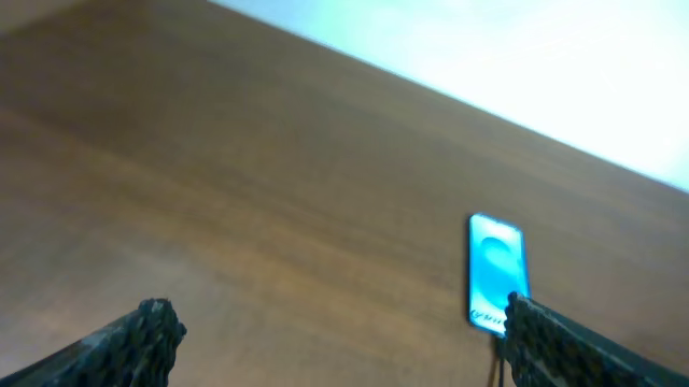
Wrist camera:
Input: Is the phone beyond where the jaws end up after a 30 centimeters advance along their pointing direction? Reply YES or NO.
Output: NO
Input: In the left-right direction, how far is the phone from the fingers? Tell me briefly.
Output: 18.2 centimeters to the right, roughly.
